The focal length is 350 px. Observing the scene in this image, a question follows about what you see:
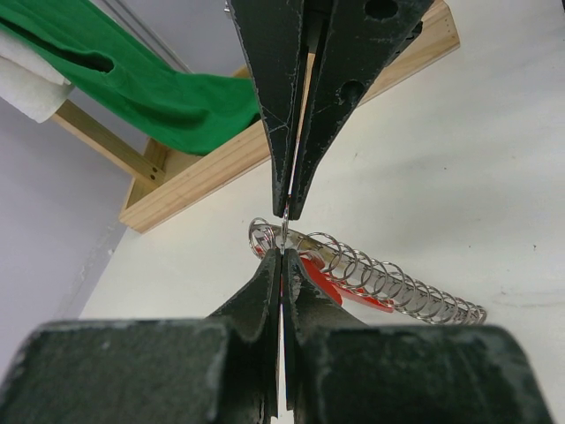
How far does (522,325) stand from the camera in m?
0.22

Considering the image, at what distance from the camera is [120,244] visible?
0.65 m

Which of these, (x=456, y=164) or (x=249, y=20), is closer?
(x=249, y=20)

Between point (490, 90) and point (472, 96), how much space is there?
1.6 centimetres

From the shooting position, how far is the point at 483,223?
0.27 m

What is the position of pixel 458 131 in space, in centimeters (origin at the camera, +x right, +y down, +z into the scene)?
(16.5, -7.8, 33.1)

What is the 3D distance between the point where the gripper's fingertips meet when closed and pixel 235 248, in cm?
29.5

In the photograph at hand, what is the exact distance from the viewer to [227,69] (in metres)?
0.81

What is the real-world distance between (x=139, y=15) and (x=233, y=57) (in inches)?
8.55

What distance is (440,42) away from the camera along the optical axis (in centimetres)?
39.1

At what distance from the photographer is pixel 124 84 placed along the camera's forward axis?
440mm

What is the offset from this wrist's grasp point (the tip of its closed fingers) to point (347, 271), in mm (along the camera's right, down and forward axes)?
(32, 11, 24)

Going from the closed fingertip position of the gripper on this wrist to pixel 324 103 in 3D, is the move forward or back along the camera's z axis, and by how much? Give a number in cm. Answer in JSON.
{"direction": "back", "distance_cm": 3.5}

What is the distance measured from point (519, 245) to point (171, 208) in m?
0.49

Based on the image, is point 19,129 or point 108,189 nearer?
point 19,129

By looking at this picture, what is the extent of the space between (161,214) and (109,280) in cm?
15.1

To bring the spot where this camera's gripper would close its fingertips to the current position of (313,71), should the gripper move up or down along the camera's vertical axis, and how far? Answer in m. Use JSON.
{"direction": "up", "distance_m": 0.063}

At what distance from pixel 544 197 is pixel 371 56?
23.3cm

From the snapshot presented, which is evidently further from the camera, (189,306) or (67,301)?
(67,301)

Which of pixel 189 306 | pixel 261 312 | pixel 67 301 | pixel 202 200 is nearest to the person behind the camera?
pixel 261 312

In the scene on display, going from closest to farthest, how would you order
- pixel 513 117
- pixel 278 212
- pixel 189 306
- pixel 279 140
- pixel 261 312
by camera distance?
pixel 261 312
pixel 279 140
pixel 278 212
pixel 513 117
pixel 189 306

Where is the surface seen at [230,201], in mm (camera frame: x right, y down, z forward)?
(-83, -14, 503)

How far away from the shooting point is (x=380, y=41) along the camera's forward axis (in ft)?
0.29

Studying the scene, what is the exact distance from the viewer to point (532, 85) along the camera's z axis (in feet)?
1.02

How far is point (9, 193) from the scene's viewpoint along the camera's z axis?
0.56 metres

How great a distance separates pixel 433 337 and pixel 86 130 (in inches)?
25.74

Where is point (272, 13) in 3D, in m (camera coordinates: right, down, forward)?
(-0.004, -0.051, 0.088)
